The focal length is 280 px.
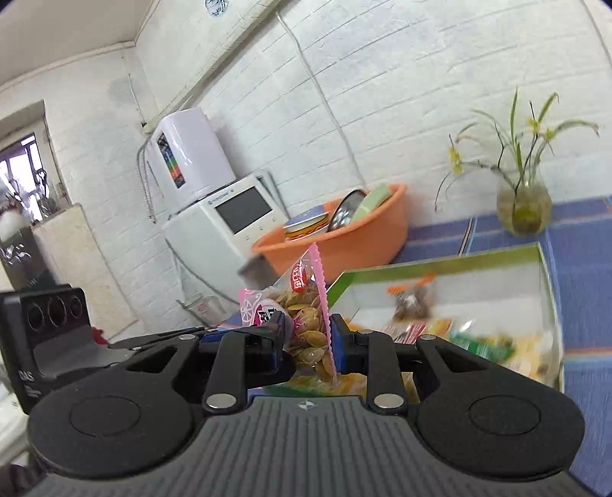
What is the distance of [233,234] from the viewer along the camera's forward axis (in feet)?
2.413

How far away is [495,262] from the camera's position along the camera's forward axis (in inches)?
10.66

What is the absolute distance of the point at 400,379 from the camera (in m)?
0.065

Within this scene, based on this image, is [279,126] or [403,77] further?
[279,126]

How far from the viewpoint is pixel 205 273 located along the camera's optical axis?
2.954ft

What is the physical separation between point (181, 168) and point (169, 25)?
66.1cm

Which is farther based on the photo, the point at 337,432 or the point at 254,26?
the point at 254,26

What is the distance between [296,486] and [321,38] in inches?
28.18

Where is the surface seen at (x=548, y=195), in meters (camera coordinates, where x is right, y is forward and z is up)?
(0.385, 0.331, 0.086)

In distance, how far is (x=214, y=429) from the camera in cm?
4.6

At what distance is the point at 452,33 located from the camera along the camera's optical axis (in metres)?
0.366

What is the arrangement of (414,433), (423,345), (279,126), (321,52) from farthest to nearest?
(279,126)
(321,52)
(423,345)
(414,433)

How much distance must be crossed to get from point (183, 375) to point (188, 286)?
3.568 feet

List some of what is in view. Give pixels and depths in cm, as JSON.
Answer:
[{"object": "green box", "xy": [440, 268], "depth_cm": 31.5}, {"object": "white appliance", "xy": [191, 153], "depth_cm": 72.5}]

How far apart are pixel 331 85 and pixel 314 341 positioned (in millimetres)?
618

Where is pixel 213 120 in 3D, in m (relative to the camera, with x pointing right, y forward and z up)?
(-0.323, 0.864, 0.439)

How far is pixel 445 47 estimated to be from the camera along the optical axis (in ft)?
1.283

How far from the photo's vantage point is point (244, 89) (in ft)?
2.384
